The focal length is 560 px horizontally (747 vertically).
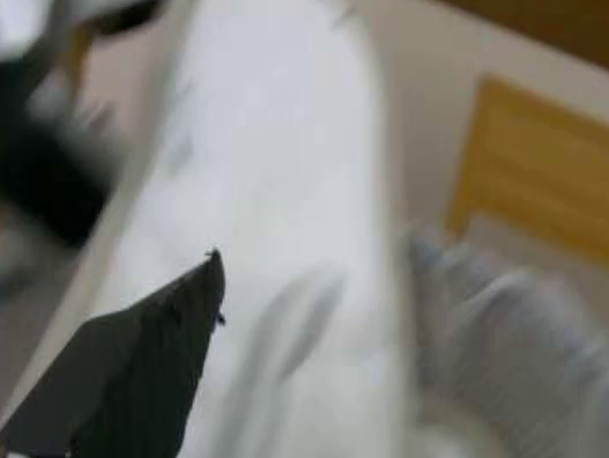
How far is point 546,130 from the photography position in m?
0.41

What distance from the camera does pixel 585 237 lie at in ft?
1.37

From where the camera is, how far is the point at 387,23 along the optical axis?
96.2 centimetres

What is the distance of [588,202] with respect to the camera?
1.342 ft

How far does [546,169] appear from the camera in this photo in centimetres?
41.7
